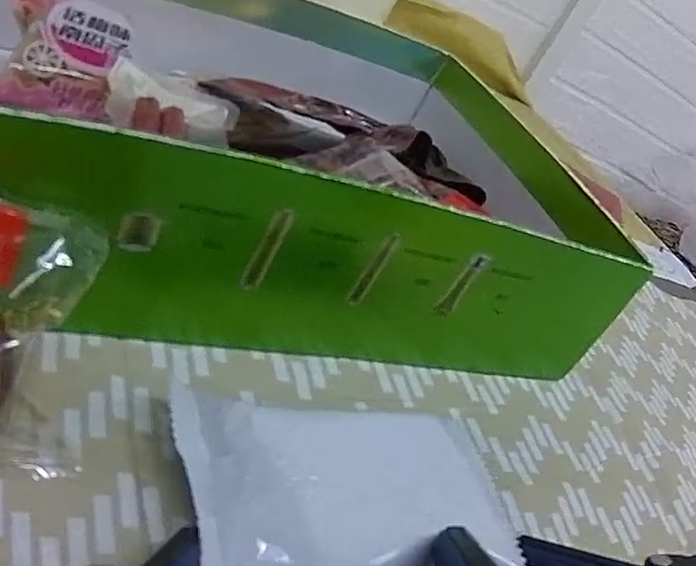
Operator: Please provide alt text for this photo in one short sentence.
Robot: An open green box holding assorted packets stands on a patterned surface, with a plain pale packet in front of it.
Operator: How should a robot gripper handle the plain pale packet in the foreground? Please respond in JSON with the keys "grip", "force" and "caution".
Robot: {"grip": "hold it by opposite sides", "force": "gentle", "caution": "avoid puncturing or crushing the flexible wrapper"}
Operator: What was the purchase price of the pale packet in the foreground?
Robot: The photo cannot show its price.
Operator: What's the range from the camera to the pale blue-white snack packet at <325, 490>?
Robot: 15.3 centimetres
Operator: Is the surface at <384, 420> at less than 38 centimetres from the camera?
Robot: yes
